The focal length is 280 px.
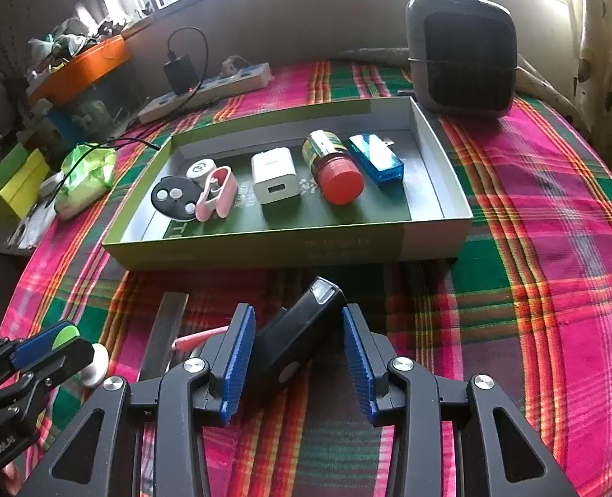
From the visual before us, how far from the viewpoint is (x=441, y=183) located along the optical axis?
0.164 metres

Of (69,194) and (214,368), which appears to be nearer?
(214,368)

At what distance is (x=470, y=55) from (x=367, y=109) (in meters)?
0.123

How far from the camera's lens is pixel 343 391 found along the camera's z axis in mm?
119

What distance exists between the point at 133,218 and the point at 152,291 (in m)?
0.070

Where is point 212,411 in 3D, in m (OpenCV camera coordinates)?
(-0.025, 0.045, 0.064)

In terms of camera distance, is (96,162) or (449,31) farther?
(96,162)

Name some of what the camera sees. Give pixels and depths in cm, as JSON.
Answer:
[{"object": "green box", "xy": [252, 246], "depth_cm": 14.9}]

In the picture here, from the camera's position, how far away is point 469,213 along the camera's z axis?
122 mm

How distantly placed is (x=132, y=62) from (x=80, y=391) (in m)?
0.712

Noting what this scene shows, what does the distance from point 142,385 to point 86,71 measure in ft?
2.066

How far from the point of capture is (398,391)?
73mm

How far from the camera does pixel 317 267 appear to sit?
16.2 cm

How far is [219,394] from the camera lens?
0.071 m

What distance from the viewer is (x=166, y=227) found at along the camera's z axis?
21.1 cm

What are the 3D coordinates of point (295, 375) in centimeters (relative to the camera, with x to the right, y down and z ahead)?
(-0.5, 6.3, 12.7)

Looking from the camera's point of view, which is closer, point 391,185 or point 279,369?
point 279,369

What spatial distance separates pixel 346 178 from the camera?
0.170 m
